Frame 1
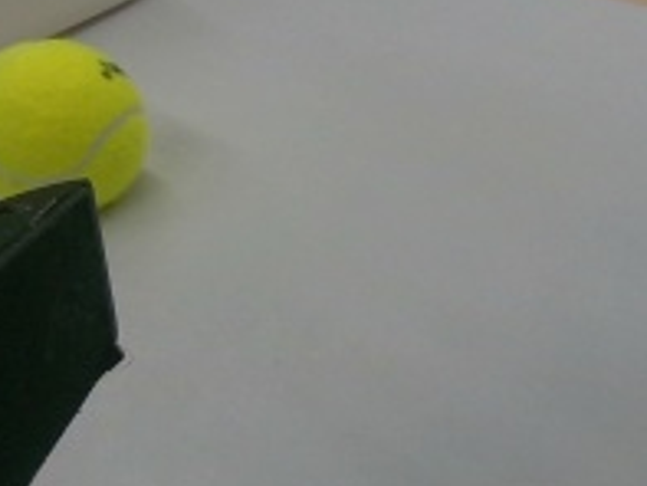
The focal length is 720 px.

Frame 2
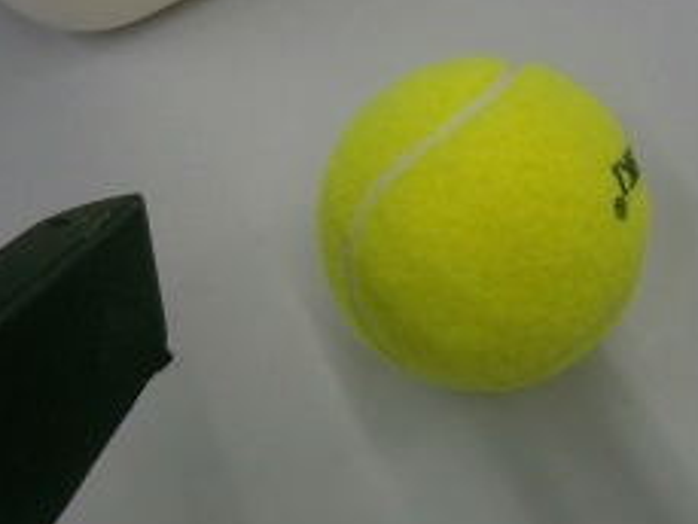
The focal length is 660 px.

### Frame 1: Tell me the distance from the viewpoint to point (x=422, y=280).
247 millimetres

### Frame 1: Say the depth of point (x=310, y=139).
320 millimetres

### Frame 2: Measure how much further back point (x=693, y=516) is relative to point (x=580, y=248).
29 millimetres

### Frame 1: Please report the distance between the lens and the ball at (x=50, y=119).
254 millimetres

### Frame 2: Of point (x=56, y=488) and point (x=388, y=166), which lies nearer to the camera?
point (x=56, y=488)

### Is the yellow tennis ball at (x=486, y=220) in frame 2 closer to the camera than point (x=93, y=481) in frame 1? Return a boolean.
true

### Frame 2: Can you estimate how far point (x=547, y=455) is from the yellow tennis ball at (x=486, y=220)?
68 millimetres

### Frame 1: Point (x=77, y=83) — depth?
261 millimetres

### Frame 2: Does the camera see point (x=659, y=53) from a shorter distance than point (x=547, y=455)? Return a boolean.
false

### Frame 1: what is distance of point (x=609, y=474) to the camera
185 millimetres

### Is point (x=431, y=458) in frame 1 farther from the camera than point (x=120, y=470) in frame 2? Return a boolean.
true

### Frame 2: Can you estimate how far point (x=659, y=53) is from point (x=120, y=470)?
181 millimetres

